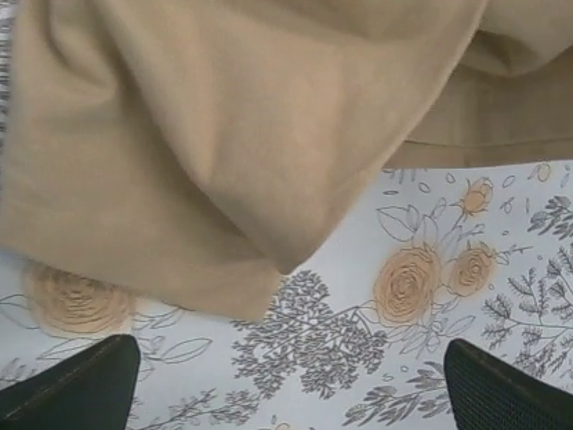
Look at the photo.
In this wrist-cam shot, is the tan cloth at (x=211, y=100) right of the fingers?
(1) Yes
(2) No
(2)
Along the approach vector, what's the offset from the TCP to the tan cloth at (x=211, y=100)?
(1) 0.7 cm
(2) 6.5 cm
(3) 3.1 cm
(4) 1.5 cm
(2)
